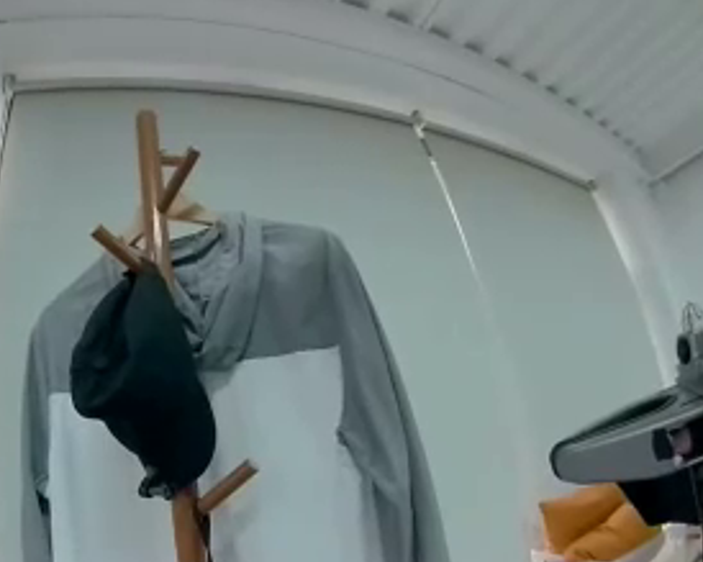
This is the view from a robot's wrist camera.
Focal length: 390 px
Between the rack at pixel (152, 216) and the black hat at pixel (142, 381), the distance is 10.4 in.
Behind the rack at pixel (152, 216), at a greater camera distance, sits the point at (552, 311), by 60.0 in.
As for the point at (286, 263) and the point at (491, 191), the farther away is the point at (491, 191).
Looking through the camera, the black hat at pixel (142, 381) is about 11.4 in away.
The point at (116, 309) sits 13.7 in from the camera.
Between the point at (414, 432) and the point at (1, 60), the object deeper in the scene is the point at (1, 60).
